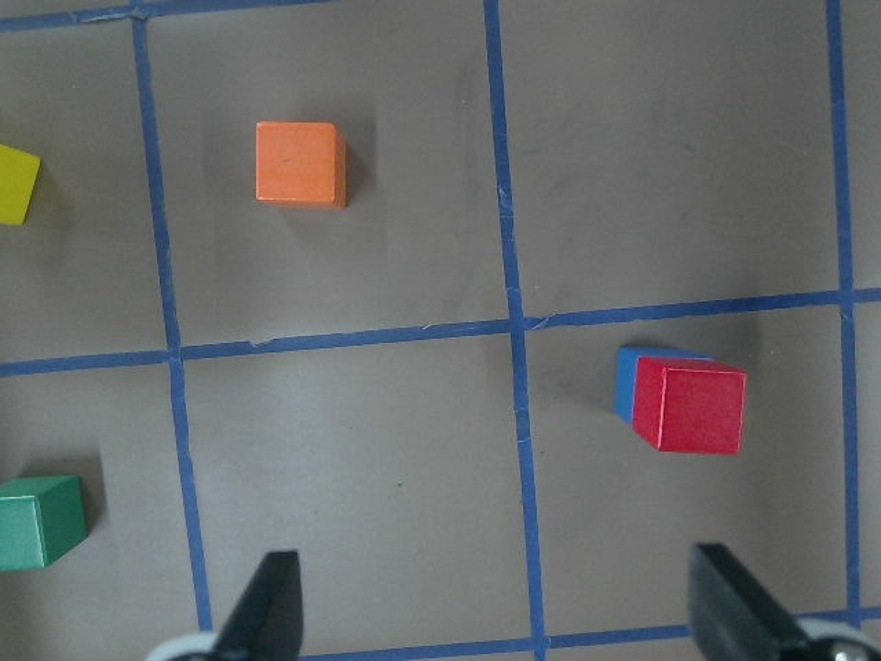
Check whether the red block near 690,400 measures more than 0.1 meters from side to side.
Answer: no
Distance from camera: which is greater, the red block near 690,400 or the yellow block near 19,165? Reply in plain English.
Answer: Of the pair the red block near 690,400 and the yellow block near 19,165, the one farther out is the yellow block.
What depth would a depth sensor at the camera report for the blue block near 628,354? Reply in plain English.
Answer: The blue block near 628,354 has a depth from the camera of 0.437 meters.
